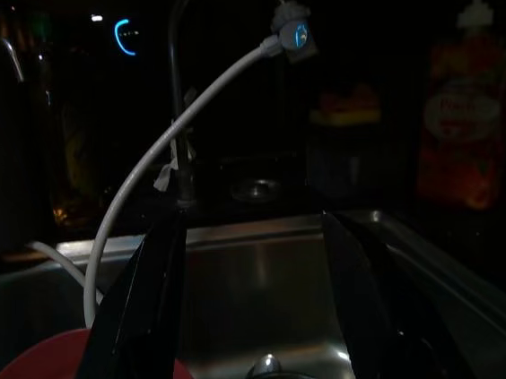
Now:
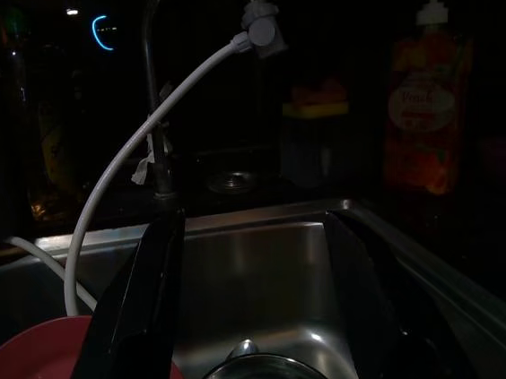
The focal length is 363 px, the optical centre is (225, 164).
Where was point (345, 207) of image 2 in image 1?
[375, 219]
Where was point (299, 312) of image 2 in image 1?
[325, 329]
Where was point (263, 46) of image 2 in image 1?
[294, 49]
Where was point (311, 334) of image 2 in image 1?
[337, 352]
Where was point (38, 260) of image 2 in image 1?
[58, 265]
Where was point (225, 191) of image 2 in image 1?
[249, 199]
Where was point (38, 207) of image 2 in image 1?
[59, 211]
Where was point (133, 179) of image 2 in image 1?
[155, 185]
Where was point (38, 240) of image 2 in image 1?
[59, 245]
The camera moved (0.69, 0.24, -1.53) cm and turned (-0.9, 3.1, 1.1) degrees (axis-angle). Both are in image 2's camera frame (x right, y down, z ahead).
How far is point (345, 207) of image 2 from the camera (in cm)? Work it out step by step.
Match in image 1: (375, 219)
Lens distortion: small
Without the rotation = (375, 219) rotated by (0.9, -3.1, -1.1) degrees = (353, 209)
Disparity in x = 353 - 345 = 8 px, too small to triangulate
Estimated depth ≈ 49.7 cm
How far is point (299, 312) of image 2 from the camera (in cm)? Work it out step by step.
Match in image 1: (325, 329)
Lens distortion: small
Without the rotation = (325, 329) rotated by (0.9, -3.1, -1.1) degrees = (307, 318)
Disparity in x = 307 - 299 = 8 px, too small to triangulate
Estimated depth ≈ 48.2 cm
